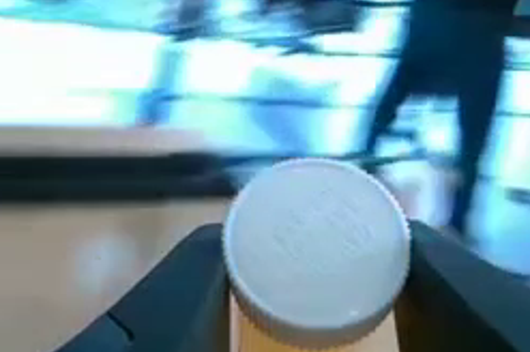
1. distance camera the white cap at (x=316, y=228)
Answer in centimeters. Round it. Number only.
10
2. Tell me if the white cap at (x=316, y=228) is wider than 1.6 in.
no
